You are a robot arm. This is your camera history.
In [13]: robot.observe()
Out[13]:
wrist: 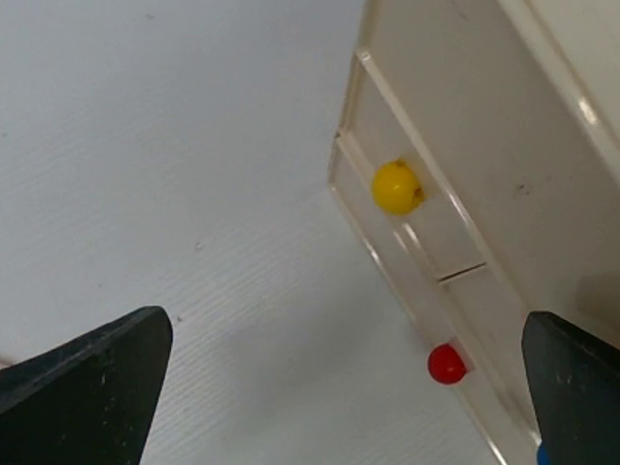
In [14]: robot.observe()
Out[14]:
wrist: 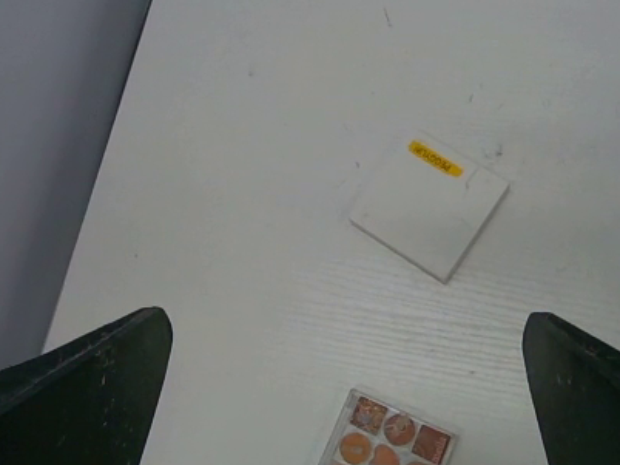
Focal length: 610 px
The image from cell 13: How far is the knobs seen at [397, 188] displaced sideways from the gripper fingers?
1.4 cm right
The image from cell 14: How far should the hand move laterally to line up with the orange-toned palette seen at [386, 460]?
1.6 cm right
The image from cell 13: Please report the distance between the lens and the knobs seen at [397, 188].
19.4 cm
